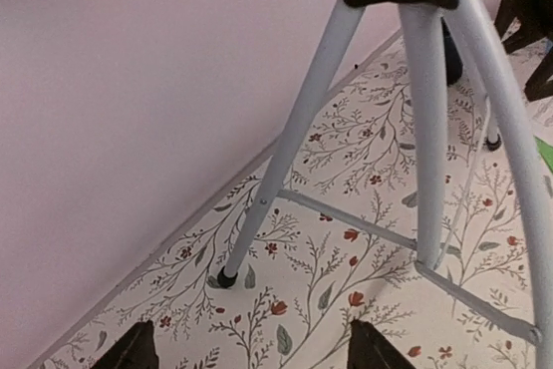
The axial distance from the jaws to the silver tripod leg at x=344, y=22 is 8.5 cm.
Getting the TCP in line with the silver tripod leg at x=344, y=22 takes 3.9 cm right and 8.6 cm up.
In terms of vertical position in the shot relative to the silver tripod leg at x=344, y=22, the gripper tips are further down.
